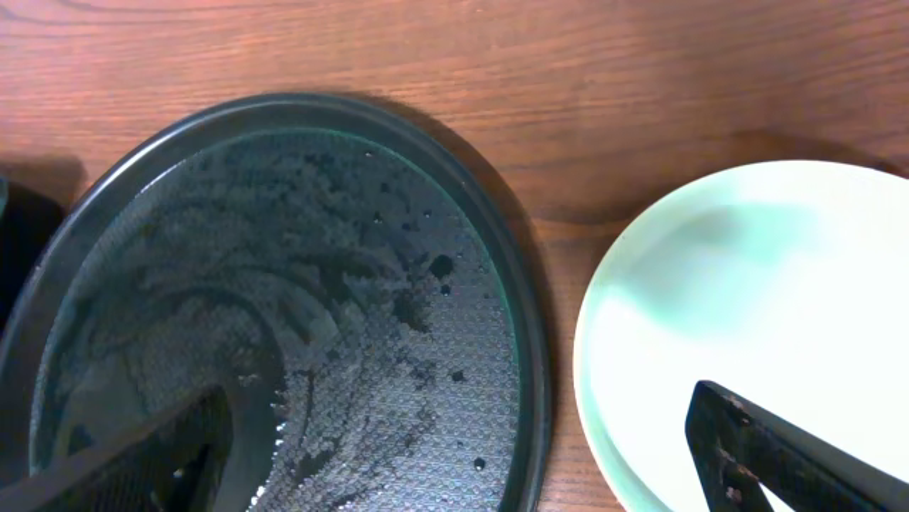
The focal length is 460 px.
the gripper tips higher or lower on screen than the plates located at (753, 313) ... lower
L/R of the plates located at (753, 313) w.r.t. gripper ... right
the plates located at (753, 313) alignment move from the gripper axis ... right 14.3 centimetres, down 4.4 centimetres
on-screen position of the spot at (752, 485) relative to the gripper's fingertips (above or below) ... below
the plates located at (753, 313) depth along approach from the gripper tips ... 11.5 centimetres
